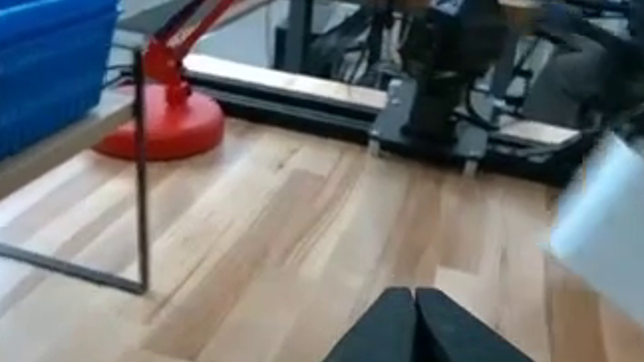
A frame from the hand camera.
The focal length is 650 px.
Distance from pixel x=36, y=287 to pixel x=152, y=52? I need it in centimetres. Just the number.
30.7
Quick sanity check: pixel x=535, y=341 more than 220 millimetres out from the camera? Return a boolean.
True
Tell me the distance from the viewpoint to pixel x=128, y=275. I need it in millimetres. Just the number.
488
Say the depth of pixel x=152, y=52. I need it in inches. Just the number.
27.2
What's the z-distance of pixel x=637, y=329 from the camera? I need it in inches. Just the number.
18.8
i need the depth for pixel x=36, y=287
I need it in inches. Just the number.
18.4
